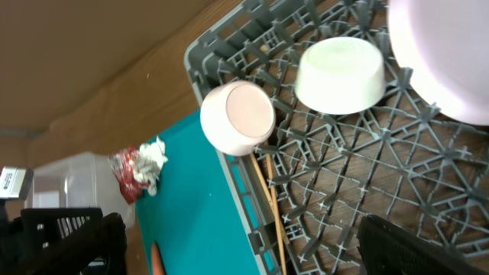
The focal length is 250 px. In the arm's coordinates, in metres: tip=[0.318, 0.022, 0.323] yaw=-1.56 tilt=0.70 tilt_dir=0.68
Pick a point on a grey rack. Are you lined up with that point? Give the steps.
Grey rack: at (390, 161)
Going straight down, the gripper lands at: (341, 179)
Error right in the picture ≈ 0.066 m
Error up in the picture ≈ 0.026 m
Picture right, in the arm's axes = (cos(yaw), sin(yaw)) = (cos(-1.56), sin(-1.56)) = (0.011, -1.000)
Picture up, in the arm's axes = (-sin(yaw), cos(yaw)) = (1.000, 0.011)
Move = error right * picture right + error up * picture up = 0.066 * (0.011, -1.000) + 0.026 * (1.000, 0.011) = (0.027, -0.066) m
Target = tip + move = (0.318, 0.022) + (0.027, -0.066) = (0.345, -0.044) m
Distance to move = sqrt(0.027^2 + (-0.066)^2) = 0.071 m
Lined up (within 0.02 m)? 0.071 >= 0.02, so no
